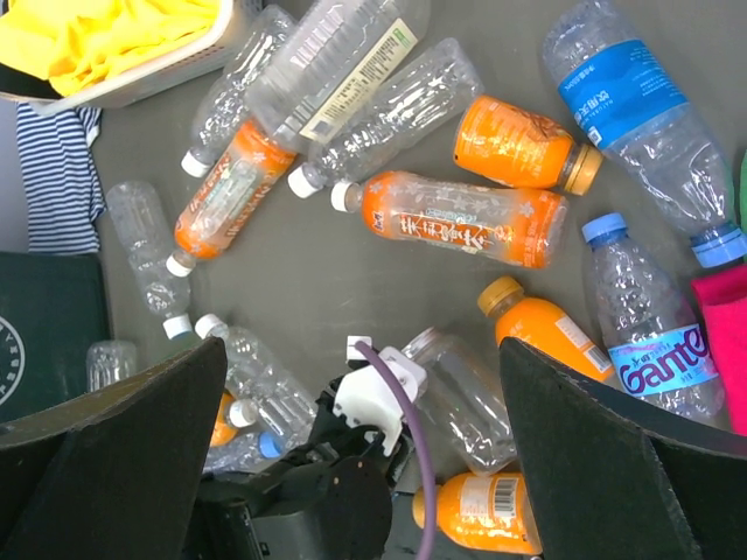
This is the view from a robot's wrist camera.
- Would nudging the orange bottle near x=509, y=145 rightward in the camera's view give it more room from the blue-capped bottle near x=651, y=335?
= no
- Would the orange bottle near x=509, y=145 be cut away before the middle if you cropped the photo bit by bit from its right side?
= yes
